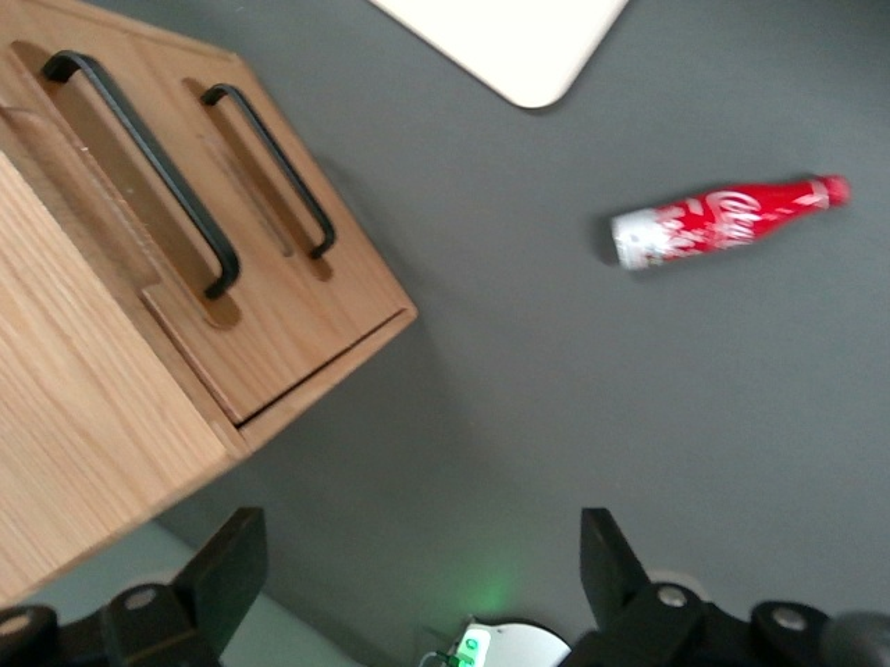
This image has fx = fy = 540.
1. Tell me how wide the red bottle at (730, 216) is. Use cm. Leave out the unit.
5.2
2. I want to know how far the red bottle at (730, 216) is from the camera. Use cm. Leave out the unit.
46.2
